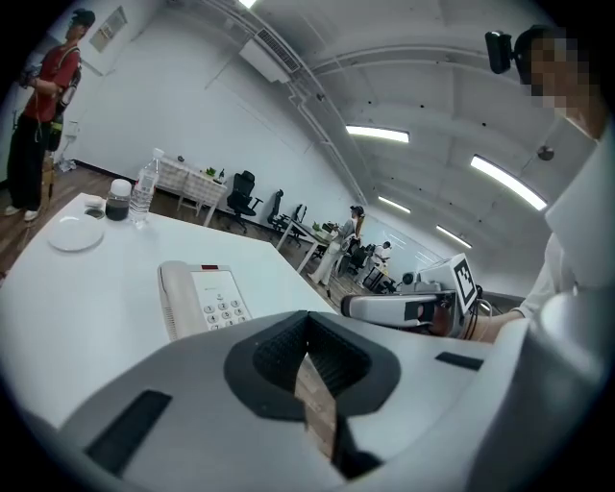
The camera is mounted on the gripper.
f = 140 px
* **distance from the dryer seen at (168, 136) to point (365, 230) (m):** Dryer not visible.
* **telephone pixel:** (203, 299)
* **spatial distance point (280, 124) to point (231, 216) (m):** 2.34
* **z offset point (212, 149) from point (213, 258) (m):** 1.73
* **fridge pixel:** Can't see any fridge.
